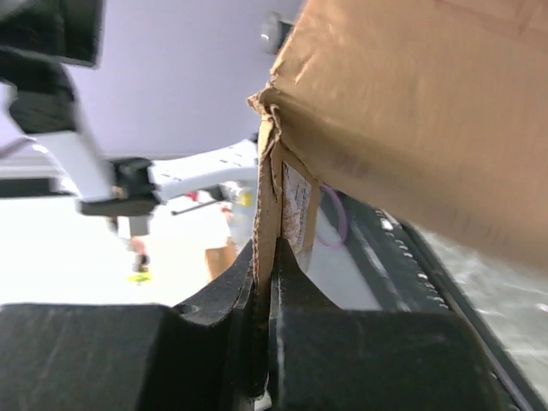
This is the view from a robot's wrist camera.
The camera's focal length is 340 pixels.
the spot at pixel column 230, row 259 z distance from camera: 1609 millimeters
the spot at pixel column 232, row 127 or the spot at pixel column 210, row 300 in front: the spot at pixel column 210, row 300
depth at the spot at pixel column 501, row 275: 392 millimeters
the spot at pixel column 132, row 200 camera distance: 560 millimeters
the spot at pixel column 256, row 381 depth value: 96 millimeters
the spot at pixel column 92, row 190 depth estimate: 516 millimeters
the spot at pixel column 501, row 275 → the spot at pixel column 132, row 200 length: 542 millimeters
